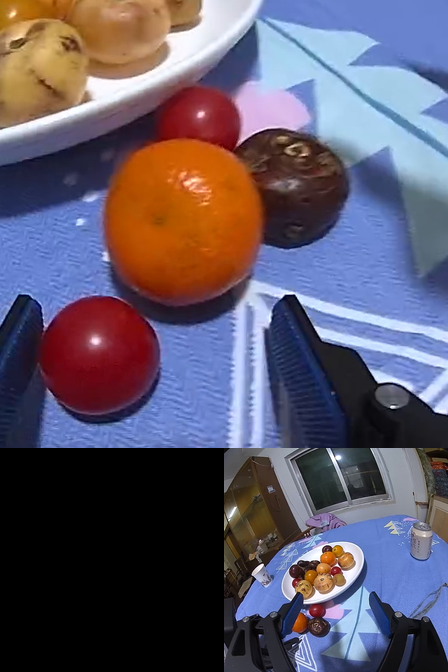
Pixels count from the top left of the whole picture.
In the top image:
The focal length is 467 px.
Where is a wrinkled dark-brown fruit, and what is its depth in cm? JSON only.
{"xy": [295, 187], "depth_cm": 13.9}
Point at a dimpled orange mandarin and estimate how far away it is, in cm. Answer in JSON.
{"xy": [184, 220], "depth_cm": 11.7}
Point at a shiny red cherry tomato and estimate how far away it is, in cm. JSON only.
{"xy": [98, 355], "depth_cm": 10.2}
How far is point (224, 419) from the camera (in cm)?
11.5
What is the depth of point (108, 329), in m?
0.10
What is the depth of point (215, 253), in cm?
11.8
